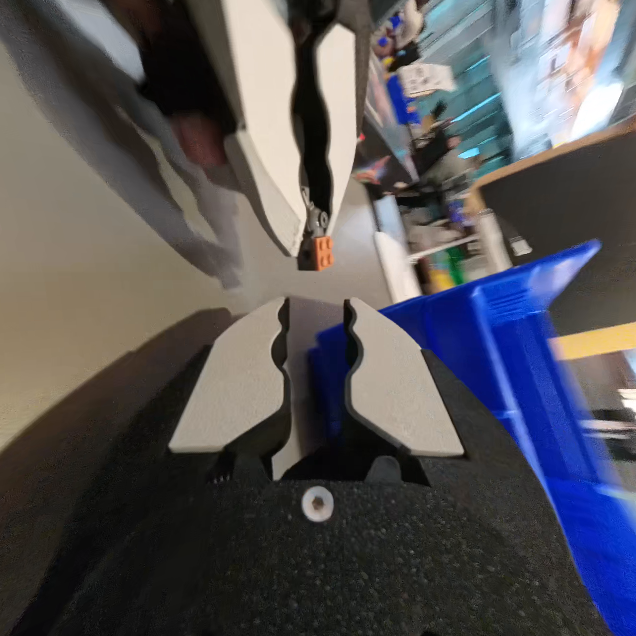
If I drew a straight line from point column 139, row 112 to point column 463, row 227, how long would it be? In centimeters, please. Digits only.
552.5
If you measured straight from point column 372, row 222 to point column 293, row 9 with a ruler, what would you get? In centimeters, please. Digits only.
37.8
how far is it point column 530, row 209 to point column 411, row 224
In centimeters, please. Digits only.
498.4
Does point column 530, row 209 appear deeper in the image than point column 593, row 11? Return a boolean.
False
